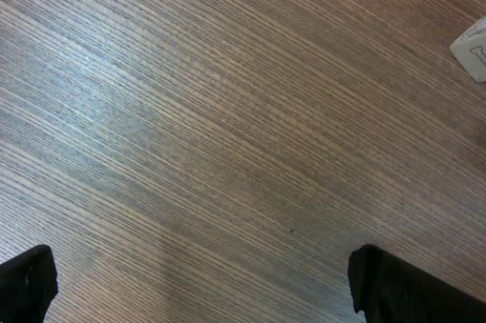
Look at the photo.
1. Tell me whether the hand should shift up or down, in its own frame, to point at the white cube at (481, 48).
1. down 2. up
2
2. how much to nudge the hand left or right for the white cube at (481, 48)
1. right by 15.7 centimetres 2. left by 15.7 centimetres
1
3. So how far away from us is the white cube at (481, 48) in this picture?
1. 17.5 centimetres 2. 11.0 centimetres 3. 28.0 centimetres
1
